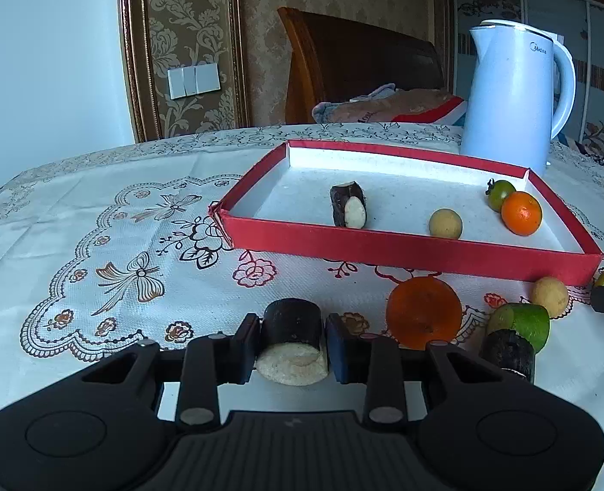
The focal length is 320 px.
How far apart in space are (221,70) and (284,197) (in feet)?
2.606

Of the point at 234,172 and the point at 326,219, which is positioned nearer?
the point at 326,219

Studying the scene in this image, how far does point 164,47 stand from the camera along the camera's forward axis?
71.6 centimetres

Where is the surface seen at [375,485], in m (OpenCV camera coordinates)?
(0.013, 0.040, 0.042)

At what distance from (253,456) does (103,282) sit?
0.227 metres

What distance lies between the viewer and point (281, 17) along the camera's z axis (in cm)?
101.5

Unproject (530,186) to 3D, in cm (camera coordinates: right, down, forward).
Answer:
(28.2, -7.1, 31.9)

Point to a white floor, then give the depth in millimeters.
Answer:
[399, 205], 311 millimeters

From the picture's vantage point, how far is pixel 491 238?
0.257 m

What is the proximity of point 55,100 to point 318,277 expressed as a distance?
85.0 centimetres

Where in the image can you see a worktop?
(80, 225)

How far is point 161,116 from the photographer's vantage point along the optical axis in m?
0.803

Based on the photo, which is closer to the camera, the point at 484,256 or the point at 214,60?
the point at 484,256

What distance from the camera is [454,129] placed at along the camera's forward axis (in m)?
0.619

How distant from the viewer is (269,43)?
1.045 m

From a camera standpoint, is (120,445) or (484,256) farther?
(484,256)

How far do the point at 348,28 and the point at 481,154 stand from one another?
122.4 cm

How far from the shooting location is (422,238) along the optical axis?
20.6 cm

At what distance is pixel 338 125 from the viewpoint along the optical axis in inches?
23.60
